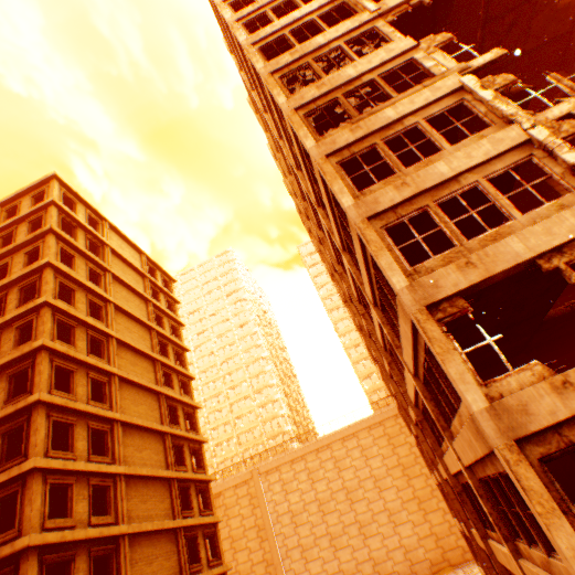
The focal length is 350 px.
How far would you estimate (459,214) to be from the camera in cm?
1117

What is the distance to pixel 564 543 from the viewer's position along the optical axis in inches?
203

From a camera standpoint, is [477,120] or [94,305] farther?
[94,305]

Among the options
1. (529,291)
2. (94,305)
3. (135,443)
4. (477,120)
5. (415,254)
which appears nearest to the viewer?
(529,291)

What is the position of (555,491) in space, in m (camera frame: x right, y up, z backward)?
(4.43, -3.38, -5.59)

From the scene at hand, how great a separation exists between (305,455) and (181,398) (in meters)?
27.5

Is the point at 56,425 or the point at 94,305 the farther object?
the point at 94,305

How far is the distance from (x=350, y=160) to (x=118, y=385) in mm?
19899

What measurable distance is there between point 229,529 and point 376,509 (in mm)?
20465

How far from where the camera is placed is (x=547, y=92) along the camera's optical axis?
66.7ft

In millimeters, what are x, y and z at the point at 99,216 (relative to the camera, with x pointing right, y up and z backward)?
(-15970, 5929, -30788)

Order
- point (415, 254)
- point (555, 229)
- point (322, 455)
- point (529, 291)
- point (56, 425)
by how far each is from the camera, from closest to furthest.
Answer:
point (555, 229) < point (529, 291) < point (415, 254) < point (56, 425) < point (322, 455)

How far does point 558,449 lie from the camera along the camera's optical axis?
19.2ft

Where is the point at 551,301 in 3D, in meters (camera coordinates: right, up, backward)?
(8.56, -0.49, -11.25)

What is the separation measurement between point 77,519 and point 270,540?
3753 centimetres

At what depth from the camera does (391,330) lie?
12.8m

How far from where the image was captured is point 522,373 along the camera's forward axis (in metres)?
6.61

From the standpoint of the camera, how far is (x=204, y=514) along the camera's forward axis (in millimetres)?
24780

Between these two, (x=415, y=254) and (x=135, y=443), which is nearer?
(x=415, y=254)

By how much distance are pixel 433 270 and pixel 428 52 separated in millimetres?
8805

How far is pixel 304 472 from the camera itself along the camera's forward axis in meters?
47.9

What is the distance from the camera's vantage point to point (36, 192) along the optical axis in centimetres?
2706

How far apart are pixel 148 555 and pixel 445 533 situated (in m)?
36.7
